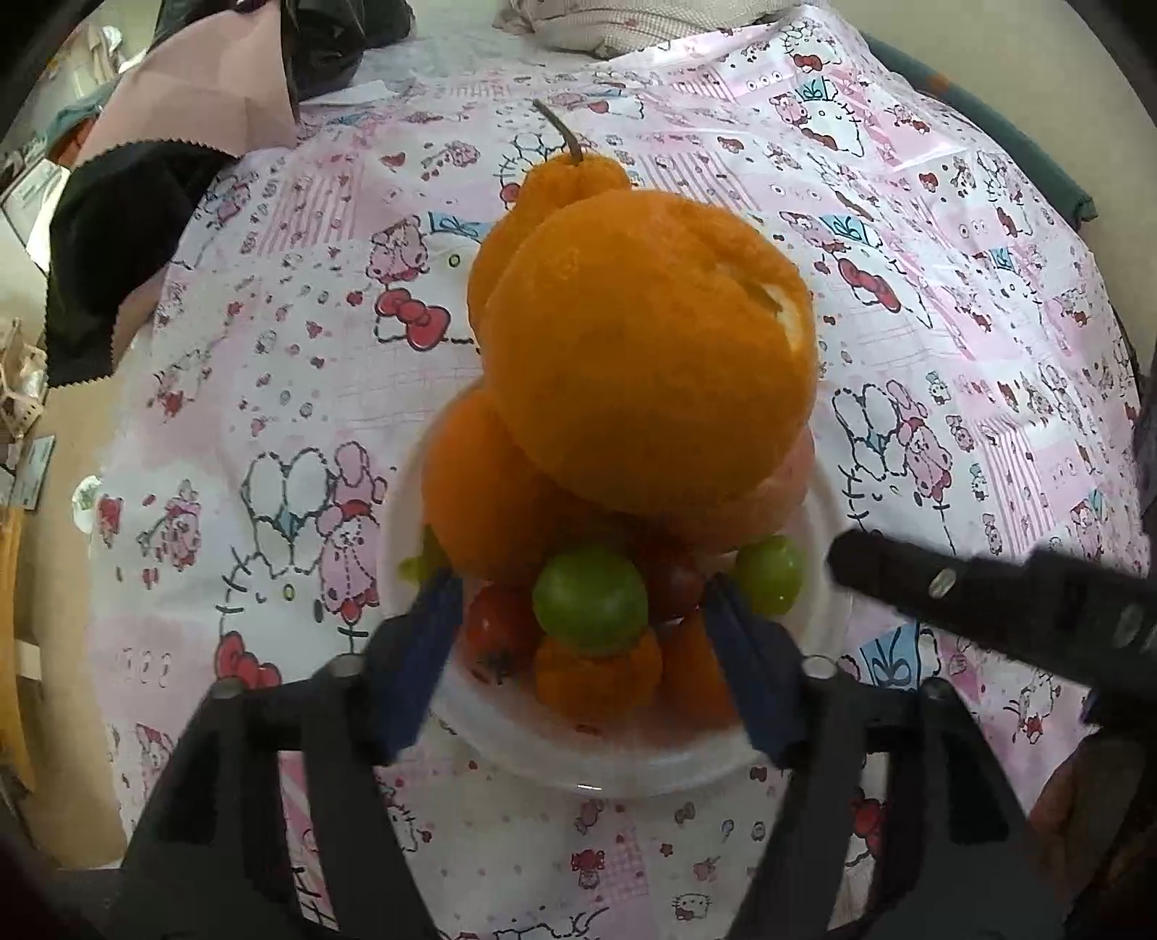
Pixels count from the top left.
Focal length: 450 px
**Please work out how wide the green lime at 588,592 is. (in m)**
About 0.033 metres across.

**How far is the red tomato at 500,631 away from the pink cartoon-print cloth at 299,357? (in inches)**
They're about 7.4 inches apart.

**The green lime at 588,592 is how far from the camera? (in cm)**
12.2 centimetres, roughly.

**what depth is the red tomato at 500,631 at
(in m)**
0.145 metres, roughly.

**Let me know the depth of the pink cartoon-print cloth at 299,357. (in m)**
It's about 0.211 metres away.

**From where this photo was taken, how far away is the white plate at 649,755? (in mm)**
Roughly 134 millimetres.

